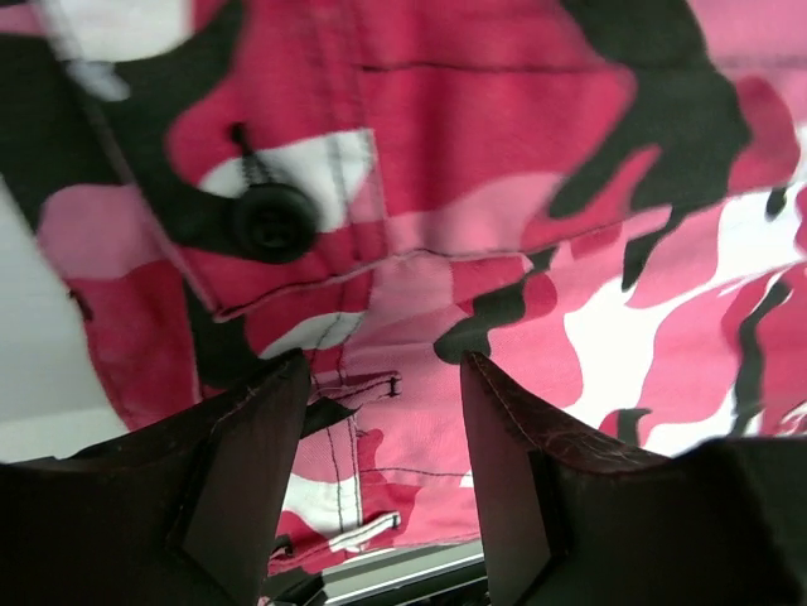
Give the lateral move that would center the gripper on the black round button at (275, 215).
[a] left: 2.1 cm [b] right: 2.1 cm
Answer:
a
